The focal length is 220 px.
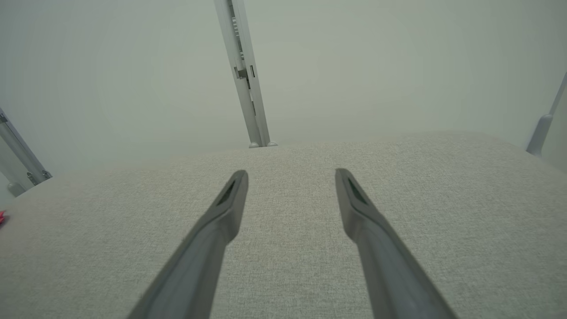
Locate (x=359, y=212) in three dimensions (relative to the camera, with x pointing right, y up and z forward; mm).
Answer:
(29, -20, 83)

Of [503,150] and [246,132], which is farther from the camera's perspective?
[246,132]

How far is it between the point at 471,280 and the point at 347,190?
0.180 m

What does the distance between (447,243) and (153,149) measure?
3.111 feet

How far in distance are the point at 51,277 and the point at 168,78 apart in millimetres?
633

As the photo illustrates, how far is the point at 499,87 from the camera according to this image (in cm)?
62.7

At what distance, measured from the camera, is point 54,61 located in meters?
0.711

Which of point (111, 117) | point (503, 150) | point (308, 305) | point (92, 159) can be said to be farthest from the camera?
point (92, 159)

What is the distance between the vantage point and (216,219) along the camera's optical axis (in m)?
0.079

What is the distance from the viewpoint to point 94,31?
65.8 centimetres

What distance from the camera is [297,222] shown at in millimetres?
259

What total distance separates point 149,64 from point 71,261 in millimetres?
640

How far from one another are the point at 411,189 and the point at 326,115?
0.472m

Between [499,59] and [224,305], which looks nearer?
[224,305]

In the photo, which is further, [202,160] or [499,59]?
[499,59]

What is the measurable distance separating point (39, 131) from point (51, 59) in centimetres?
35.2

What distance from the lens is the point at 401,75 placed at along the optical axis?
25.03 inches

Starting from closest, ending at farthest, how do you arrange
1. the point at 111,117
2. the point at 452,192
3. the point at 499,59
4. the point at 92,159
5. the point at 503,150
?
the point at 452,192
the point at 503,150
the point at 499,59
the point at 111,117
the point at 92,159

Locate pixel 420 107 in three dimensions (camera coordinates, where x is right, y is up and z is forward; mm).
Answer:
(428, 161, 677)

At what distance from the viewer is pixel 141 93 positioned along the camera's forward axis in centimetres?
74.8

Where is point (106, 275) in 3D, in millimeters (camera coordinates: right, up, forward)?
(-197, -129, 234)

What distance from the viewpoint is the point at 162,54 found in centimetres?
67.8

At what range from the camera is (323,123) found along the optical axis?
2.407 feet
